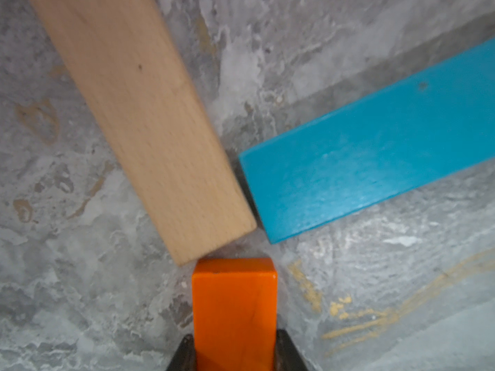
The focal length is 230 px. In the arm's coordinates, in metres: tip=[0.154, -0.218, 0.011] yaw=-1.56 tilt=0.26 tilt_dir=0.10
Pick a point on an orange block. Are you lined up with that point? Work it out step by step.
Orange block: at (234, 286)
Spot straight below the gripper: (235, 341)
Offset right in the picture ≈ 0.000 m
Offset up in the picture ≈ 0.030 m
Picture right, in the arm's axes = (cos(yaw), sin(yaw)) = (cos(-1.56), sin(-1.56)) = (0.011, -1.000)
Picture up, in the arm's axes = (-sin(yaw), cos(yaw)) = (1.000, 0.011)
Move = offset right × picture right + offset up × picture up = 0.000 × (0.011, -1.000) + 0.030 × (1.000, 0.011) = (0.030, 0.000) m
Goal = tip + move = (0.154, -0.218) + (0.030, 0.000) = (0.184, -0.218) m
Distance to move = √(0.030² + 0.000²) = 0.030 m
Lined up (within 0.02 m)? 0.030 ≥ 0.02, so no
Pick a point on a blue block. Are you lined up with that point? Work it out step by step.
Blue block: at (488, 101)
Spot straight below the gripper: (235, 341)
Offset right in the picture ≈ 0.069 m
Offset up in the picture ≈ 0.082 m
Picture right, in the arm's axes = (cos(yaw), sin(yaw)) = (cos(-1.56), sin(-1.56)) = (0.011, -1.000)
Picture up, in the arm's axes = (-sin(yaw), cos(yaw)) = (1.000, 0.011)
Move = offset right × picture right + offset up × picture up = 0.069 × (0.011, -1.000) + 0.082 × (1.000, 0.011) = (0.083, -0.068) m
Goal = tip + move = (0.154, -0.218) + (0.083, -0.068) = (0.237, -0.286) m
Distance to move = √(0.083² + (-0.068)²) = 0.107 m
Lined up (within 0.02 m)? 0.107 ≥ 0.02, so no
